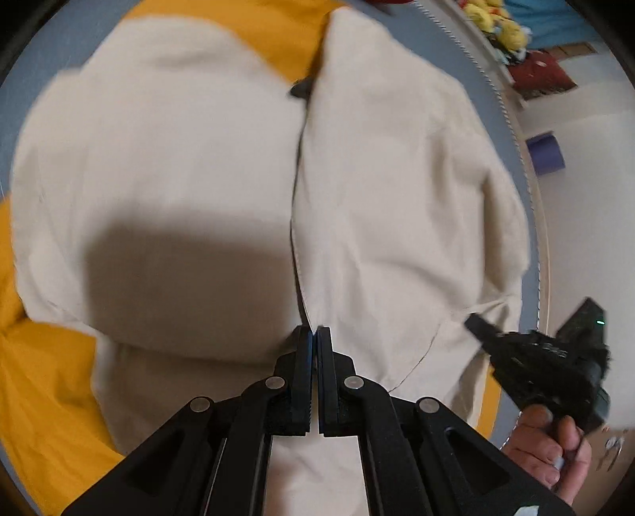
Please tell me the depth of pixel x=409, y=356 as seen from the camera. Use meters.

0.167m or so.

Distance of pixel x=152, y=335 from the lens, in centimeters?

Roughly 9.6cm.

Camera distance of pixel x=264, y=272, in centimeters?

11.9cm, roughly.

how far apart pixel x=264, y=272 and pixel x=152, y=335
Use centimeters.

They're about 6.6cm apart.

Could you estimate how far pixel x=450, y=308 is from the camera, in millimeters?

About 196mm from the camera.

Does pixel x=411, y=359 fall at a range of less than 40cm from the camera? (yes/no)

yes

